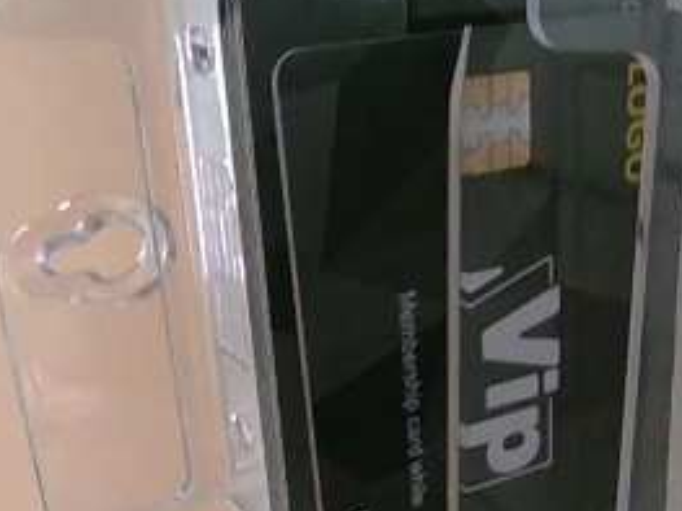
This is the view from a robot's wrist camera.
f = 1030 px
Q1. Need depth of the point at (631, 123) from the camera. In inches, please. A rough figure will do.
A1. 5 inches, roughly.

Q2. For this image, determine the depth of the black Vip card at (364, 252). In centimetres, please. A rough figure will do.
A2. Its depth is about 12 centimetres.

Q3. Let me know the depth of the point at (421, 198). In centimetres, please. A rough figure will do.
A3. Close to 12 centimetres.

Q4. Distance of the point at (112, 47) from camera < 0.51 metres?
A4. yes

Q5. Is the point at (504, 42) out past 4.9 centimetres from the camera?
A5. yes

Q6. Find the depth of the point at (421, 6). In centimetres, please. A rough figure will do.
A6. It's about 11 centimetres away.

